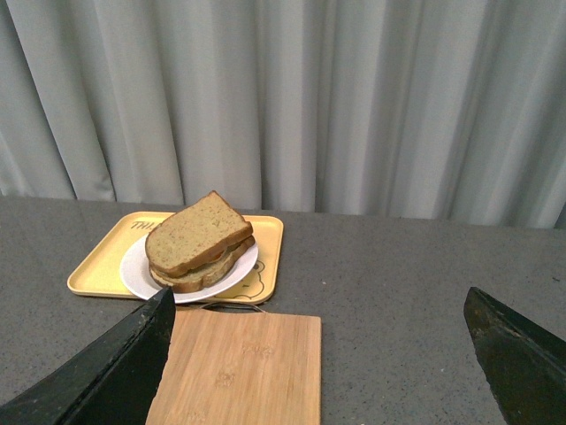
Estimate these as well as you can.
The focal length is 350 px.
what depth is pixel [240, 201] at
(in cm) Looking through the camera, pixel [240, 201] is about 72.5cm away.
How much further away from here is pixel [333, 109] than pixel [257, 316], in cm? Subtracting the depth of pixel [257, 316] from that of pixel [333, 109] gives 19.2cm.
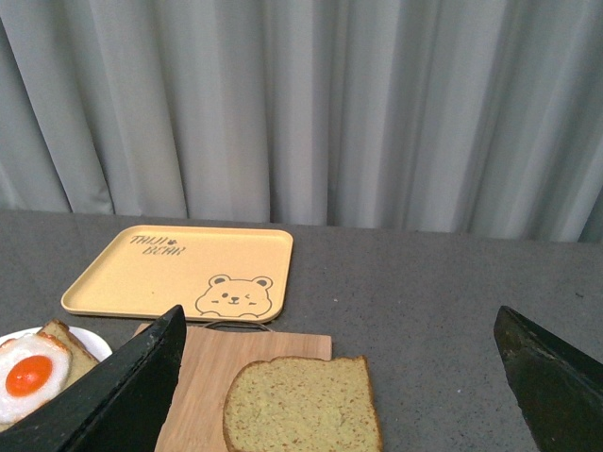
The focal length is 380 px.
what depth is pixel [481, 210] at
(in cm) Looking through the camera, pixel [481, 210] is about 72.0cm away.
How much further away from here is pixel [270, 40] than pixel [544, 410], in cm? Subtracting the depth of pixel [544, 410] from that of pixel [270, 40] gives 50.6cm.
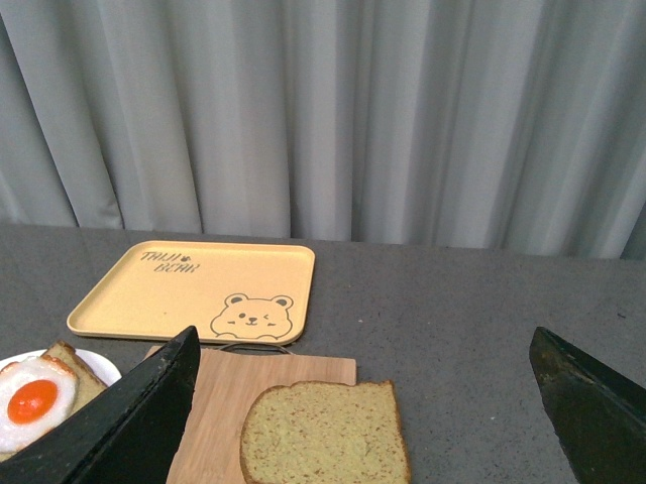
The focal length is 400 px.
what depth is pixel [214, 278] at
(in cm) Looking through the camera, pixel [214, 278] is about 61.5cm away.
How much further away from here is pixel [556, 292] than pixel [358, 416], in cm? Subtracting the depth of pixel [358, 416] from that of pixel [556, 292] gives 22.0cm.
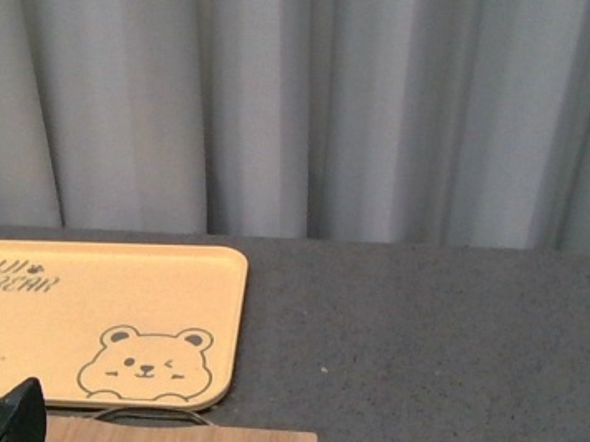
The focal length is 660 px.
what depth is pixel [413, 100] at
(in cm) Looking through the camera, pixel [413, 100] is about 65.5cm away.
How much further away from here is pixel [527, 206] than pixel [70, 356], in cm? Subtracting the depth of pixel [70, 356] from that of pixel [527, 206] gives 16.4cm.
